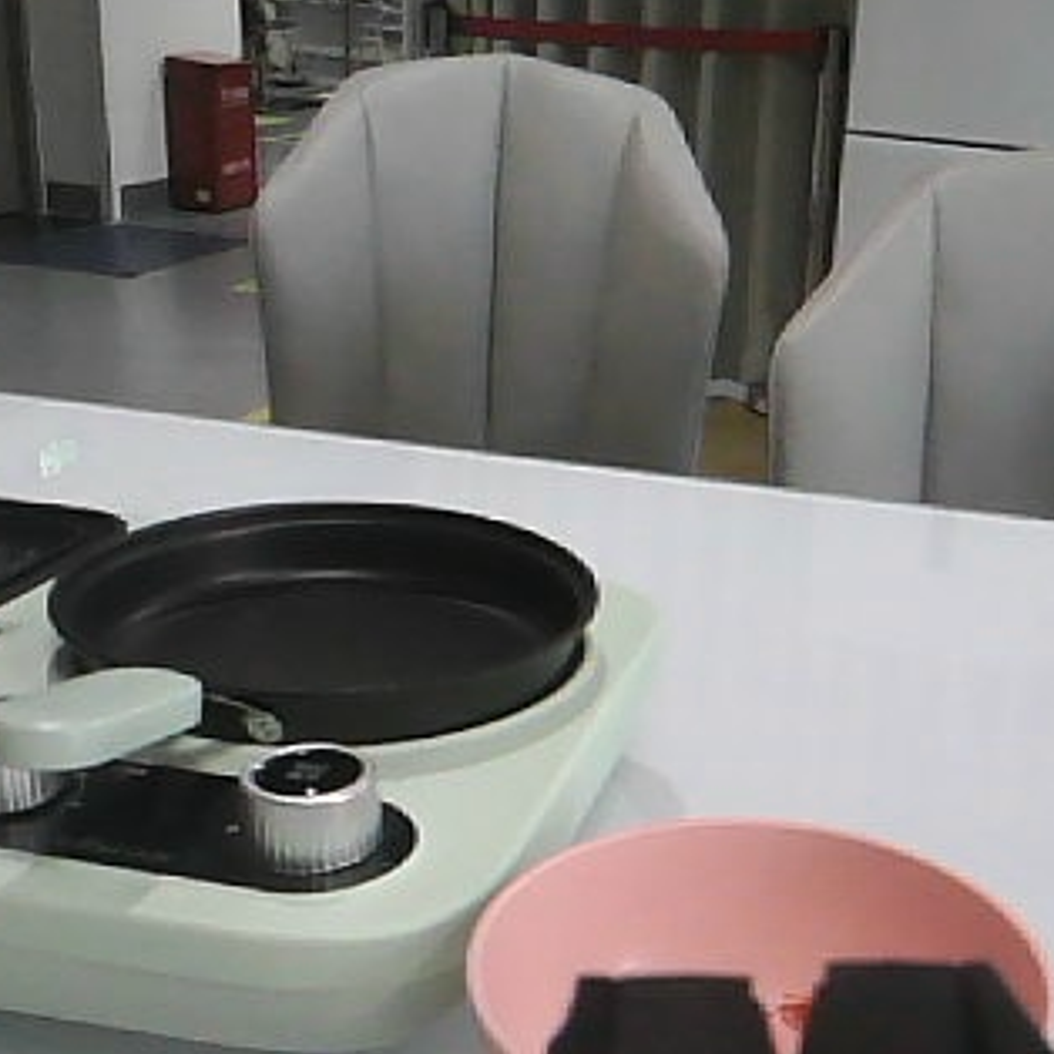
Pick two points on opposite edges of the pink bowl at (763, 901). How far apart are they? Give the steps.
Actual span ≈ 13.0 cm
Edge pixels: (467, 956), (1031, 942)
Span in pixels = √((1031 - 467)² + (956 - 942)²) = 564 px
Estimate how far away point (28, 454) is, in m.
0.87
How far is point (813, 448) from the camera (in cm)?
127.4
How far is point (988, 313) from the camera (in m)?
1.32
